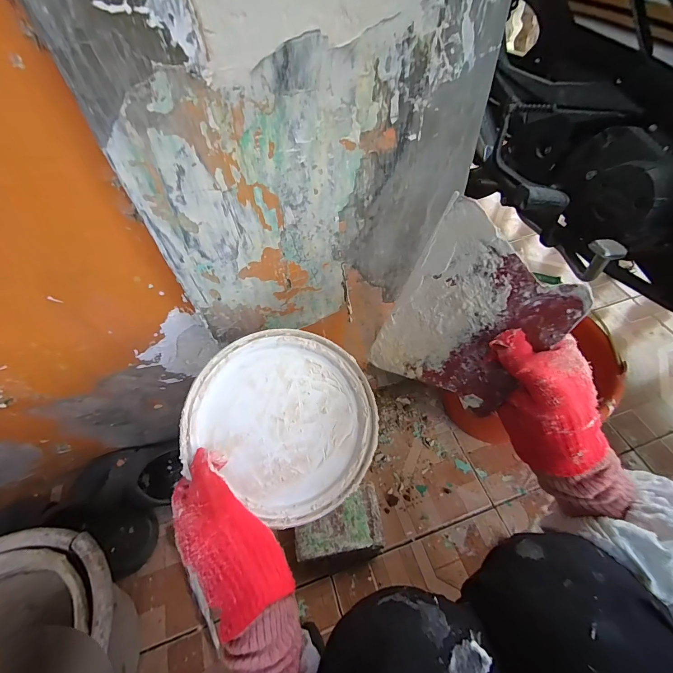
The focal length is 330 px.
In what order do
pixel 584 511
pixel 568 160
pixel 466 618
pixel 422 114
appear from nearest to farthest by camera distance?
1. pixel 466 618
2. pixel 584 511
3. pixel 422 114
4. pixel 568 160

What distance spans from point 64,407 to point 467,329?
1.836 feet

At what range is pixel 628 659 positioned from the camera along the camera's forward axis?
0.586 ft

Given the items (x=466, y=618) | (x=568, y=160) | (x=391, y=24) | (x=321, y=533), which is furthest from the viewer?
(x=568, y=160)

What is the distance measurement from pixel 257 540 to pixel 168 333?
30.4 cm

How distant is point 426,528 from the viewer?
56.8cm

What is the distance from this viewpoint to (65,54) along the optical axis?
0.675 feet

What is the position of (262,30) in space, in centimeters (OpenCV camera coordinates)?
(-5.1, -20.9, 22.7)

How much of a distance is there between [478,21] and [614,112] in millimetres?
509

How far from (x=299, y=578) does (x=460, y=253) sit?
0.547 metres

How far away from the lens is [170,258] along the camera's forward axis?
33.1cm

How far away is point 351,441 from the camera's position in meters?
0.326

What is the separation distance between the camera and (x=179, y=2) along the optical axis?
20.3cm

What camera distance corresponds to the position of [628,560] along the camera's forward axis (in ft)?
0.787

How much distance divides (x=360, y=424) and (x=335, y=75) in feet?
0.992

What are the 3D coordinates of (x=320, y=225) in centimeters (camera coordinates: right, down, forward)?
(-1.7, -12.0, 35.9)

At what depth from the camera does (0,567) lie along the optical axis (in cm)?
41.0

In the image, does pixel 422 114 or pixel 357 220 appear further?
pixel 357 220

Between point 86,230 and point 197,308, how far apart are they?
12.6 cm

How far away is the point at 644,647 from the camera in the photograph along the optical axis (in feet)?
0.621

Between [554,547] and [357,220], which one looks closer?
[554,547]

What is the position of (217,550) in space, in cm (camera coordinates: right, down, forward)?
(-8.7, 15.7, 24.4)

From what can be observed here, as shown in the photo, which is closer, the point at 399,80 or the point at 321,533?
the point at 399,80
